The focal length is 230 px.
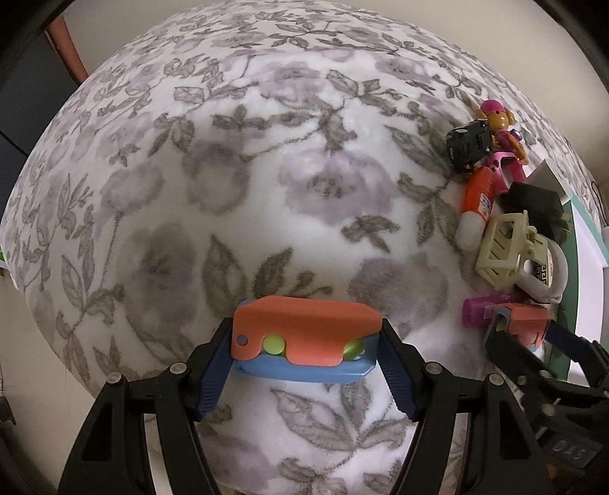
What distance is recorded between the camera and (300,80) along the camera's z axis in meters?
0.17

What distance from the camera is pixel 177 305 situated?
123mm

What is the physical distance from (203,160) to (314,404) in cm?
17.3

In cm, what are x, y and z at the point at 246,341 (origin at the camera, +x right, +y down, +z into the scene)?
(-2.5, 3.5, 9.8)

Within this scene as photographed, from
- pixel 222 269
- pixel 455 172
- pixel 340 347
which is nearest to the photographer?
pixel 340 347

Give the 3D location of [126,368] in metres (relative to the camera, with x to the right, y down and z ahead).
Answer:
(-0.119, 0.072, 0.111)

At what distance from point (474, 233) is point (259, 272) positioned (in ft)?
0.46

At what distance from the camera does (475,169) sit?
0.501 feet

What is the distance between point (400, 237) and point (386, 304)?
42 mm

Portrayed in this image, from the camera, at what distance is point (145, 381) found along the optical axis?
0.208 ft

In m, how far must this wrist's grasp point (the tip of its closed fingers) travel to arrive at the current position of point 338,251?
0.04

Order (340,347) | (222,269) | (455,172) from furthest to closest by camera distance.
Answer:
1. (455,172)
2. (222,269)
3. (340,347)

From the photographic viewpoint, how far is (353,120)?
157mm

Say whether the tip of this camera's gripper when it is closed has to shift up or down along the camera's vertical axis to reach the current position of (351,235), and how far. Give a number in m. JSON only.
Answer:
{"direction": "up", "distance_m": 0.050}

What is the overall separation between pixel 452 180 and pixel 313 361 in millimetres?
165

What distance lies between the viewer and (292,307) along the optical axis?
0.10 meters

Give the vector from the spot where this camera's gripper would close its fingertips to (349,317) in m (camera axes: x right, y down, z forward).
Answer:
(0.020, -0.010, -0.032)

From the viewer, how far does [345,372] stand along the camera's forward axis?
9.5 cm

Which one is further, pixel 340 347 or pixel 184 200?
pixel 184 200

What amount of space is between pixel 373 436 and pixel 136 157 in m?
0.27

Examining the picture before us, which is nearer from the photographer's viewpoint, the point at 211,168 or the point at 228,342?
the point at 228,342

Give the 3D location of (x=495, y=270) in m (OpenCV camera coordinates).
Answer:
(0.134, 0.006, 0.123)

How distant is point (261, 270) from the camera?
0.423 ft

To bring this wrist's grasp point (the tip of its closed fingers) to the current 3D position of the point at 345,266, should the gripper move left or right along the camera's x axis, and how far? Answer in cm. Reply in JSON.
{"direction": "right", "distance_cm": 2.4}

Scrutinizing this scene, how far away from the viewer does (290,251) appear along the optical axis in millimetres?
132

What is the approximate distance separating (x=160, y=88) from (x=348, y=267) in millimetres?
268

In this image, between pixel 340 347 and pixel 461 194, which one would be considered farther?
pixel 461 194
